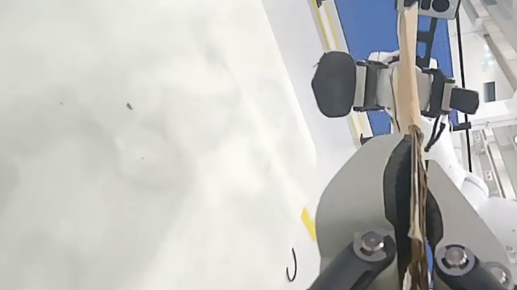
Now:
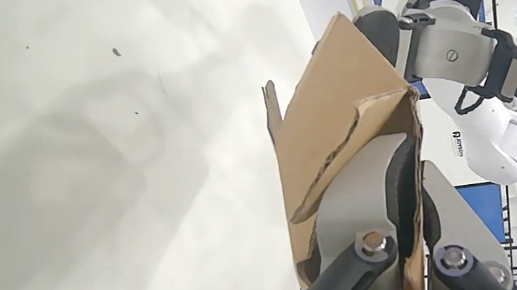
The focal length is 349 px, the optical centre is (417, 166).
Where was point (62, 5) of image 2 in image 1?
[88, 55]
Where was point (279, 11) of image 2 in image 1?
[264, 60]
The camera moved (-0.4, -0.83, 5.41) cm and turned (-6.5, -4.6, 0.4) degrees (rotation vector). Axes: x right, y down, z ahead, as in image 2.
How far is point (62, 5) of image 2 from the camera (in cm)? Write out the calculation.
In image 1: (88, 55)
Lens distortion: too large to triangulate
Estimated depth ≈ 20.4 cm
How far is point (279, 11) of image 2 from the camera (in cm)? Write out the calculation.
In image 1: (264, 60)
Lens distortion: small
Without the rotation = (264, 60) rotated by (6.5, 4.6, -0.4) degrees = (290, 20)
Parallax in x = 290 − 279 = 11 px
Pixels from centre = 290 − 417 = -127 px
Depth = (focal length × move right − pixels from centre × move ahead) ÷ parallax = (349 × (-0.4) − (-127) × 5.41) ÷ 11 = (-139.6 − (-687.07)) ÷ 11 = 547.47 ÷ 11 = 49.8 cm
